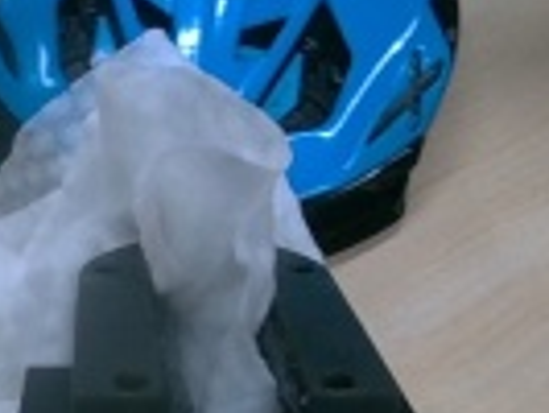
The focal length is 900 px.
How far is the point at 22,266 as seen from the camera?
0.311 feet

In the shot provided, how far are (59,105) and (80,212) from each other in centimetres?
2.0

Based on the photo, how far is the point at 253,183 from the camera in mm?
88

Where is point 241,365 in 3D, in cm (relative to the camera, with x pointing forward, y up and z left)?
(8.3, -1.5, 0.3)

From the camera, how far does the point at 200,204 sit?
8.6 centimetres

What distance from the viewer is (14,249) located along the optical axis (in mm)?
97

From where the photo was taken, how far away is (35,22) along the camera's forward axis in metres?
0.111

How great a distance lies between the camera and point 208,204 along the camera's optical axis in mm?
86

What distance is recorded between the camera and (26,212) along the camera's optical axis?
0.099 m

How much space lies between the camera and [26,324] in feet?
0.299

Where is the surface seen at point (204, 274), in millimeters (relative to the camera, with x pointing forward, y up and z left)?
(85, -7, 7)

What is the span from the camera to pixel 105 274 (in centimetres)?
8.8

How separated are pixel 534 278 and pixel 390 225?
0.074 feet

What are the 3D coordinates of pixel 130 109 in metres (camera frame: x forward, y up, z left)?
(0.088, 0.009, 0.014)
